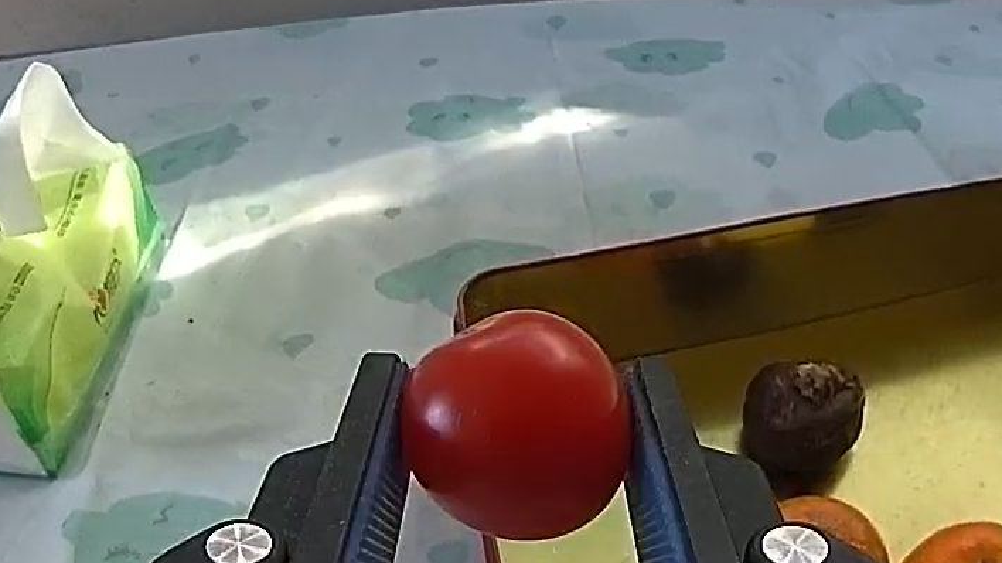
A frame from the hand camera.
Question: If the green tissue pack slid sideways at a constant speed, which way, right or left, would get it out of the photo sooner?
Answer: Left

Question: Would taping a card over the left half of the image leave the green tissue pack mostly uncovered?
Answer: No

Question: Imagine walking toward the camera from a point far beyond both objects along its line of sight. Which would you reach second, the green tissue pack or the red tomato near (517, 444)?
Answer: The red tomato

